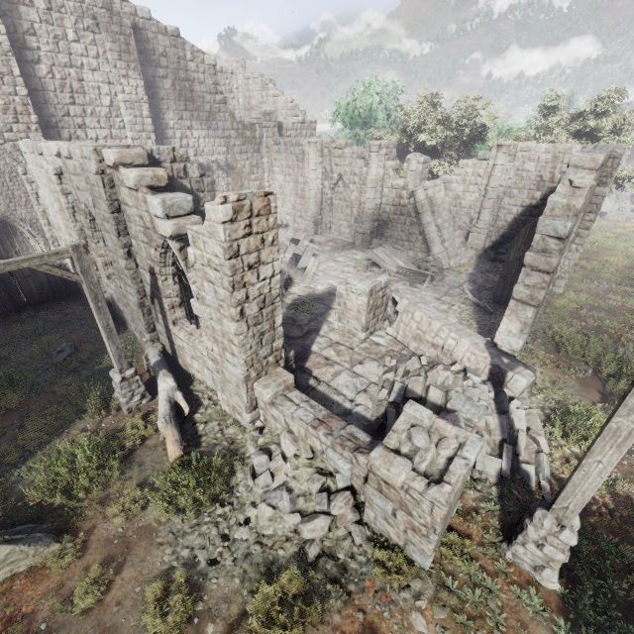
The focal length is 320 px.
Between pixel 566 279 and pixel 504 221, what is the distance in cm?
679

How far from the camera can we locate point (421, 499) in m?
4.80

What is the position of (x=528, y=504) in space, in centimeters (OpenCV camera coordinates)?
(426, 378, 639)

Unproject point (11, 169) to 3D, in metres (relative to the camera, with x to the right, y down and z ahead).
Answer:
(-13.63, -6.56, 14.14)

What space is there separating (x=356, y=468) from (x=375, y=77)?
37163mm

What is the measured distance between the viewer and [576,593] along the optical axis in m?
5.13

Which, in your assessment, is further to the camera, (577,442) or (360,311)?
(360,311)

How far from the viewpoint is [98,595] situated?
17.1 feet

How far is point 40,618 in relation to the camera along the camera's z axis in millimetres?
5051

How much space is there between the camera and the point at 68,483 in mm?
7141

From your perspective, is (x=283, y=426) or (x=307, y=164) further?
(x=307, y=164)

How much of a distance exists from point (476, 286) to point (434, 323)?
276 inches

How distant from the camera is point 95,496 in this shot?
6820 millimetres

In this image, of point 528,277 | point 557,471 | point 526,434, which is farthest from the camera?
point 528,277

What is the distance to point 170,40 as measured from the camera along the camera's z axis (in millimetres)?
16984

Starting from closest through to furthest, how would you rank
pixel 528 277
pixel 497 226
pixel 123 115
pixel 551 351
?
pixel 528 277 < pixel 551 351 < pixel 123 115 < pixel 497 226

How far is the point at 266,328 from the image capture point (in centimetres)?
731

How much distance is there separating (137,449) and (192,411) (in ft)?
5.08

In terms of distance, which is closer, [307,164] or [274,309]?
[274,309]

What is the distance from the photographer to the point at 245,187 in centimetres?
2350

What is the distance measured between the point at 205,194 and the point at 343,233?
41.7 ft

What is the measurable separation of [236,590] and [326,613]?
1509mm

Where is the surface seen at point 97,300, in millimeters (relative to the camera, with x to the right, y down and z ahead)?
(-5251, -391, 7586)
